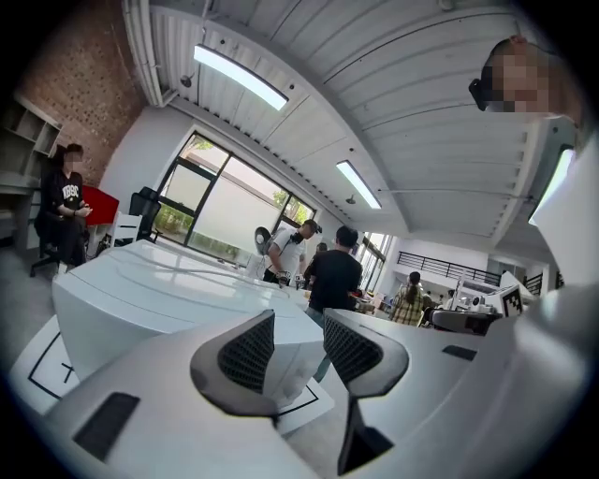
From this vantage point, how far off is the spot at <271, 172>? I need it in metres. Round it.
3.0 m
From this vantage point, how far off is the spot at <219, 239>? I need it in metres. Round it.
2.9 m
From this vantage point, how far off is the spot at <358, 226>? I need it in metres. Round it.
4.2 m
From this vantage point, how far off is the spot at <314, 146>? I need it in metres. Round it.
2.1 m
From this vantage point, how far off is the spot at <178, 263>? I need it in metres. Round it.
0.3 m
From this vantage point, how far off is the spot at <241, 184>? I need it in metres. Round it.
2.9 m
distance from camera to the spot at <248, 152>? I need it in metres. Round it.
2.6 m
